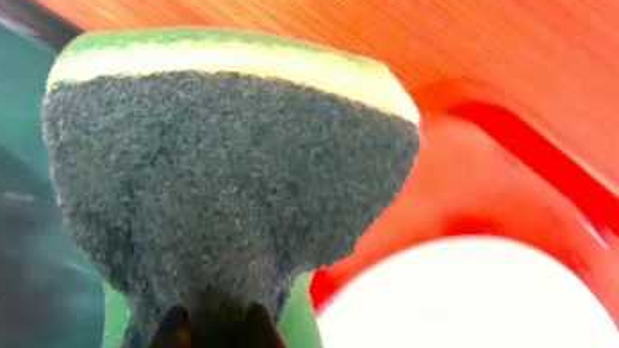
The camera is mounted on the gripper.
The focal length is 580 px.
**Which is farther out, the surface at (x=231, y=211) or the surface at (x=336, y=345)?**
The surface at (x=336, y=345)

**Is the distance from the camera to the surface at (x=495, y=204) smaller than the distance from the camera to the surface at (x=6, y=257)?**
No

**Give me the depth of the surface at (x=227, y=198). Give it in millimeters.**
99 mm

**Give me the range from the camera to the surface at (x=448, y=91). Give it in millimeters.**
266 mm

